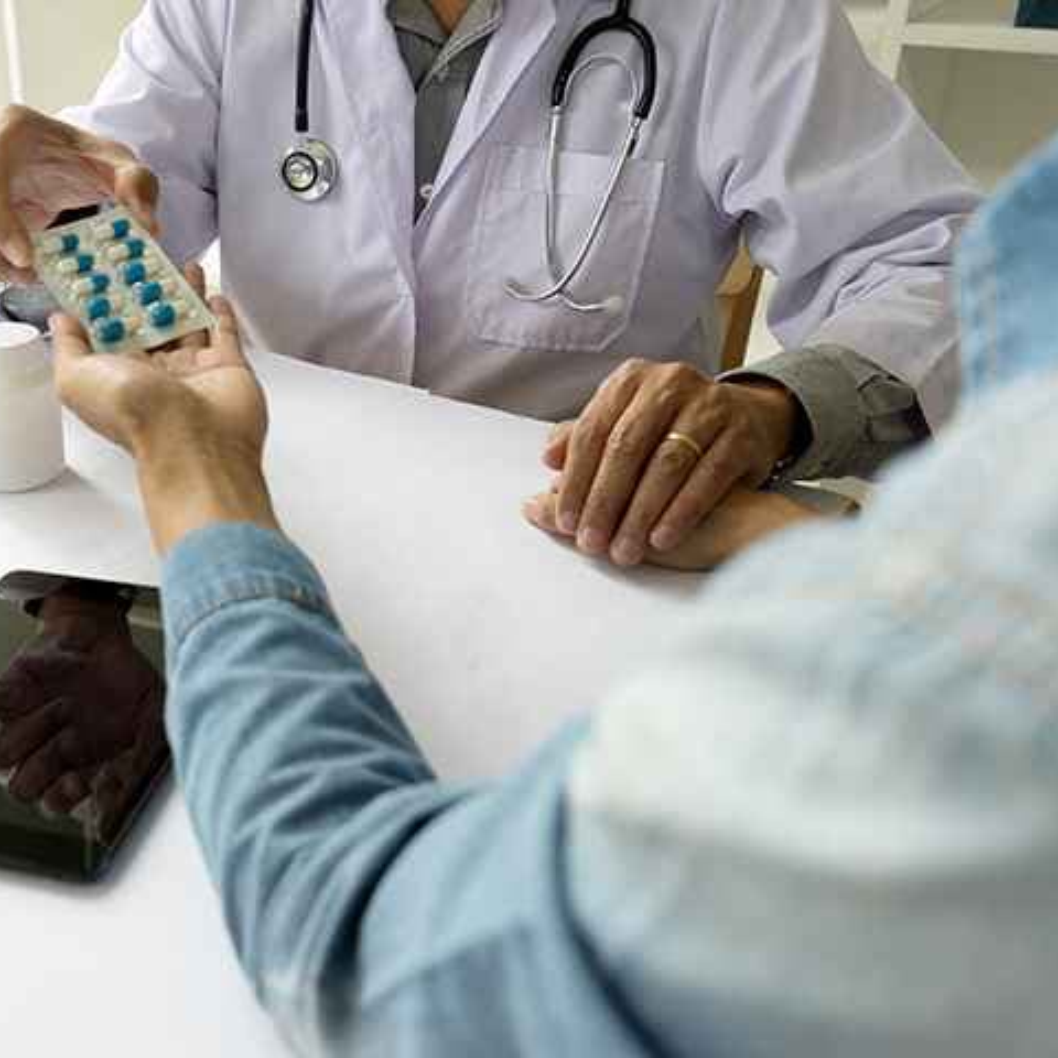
the blister pack of pills grip opening:
2.6 inches.
the blister pack of pills length:
4.3 inches.
the white pill bottle depth:
39.6 inches.
3D distance between the blister pack of pills seen at (117, 283) and the white pill bottle seen at (7, 411):
4.1 inches.
